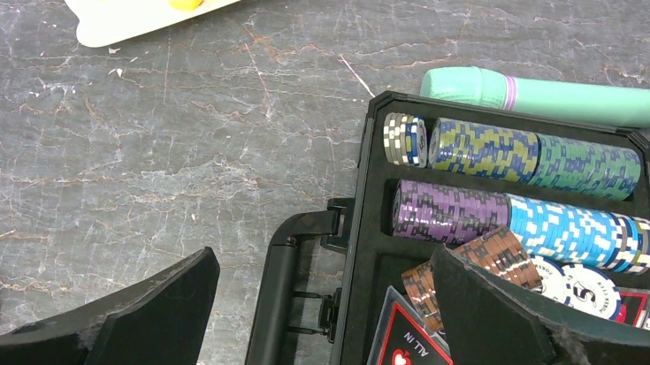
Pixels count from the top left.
1. Between saying the mint-green tube at x=617, y=106 is on the photo's right and saying it is on the photo's left, which is the mistake, the first or the second?
the second
2. After mirroring the image left-to-right, is the mint-green tube at x=617, y=106 on the left or right side?
left
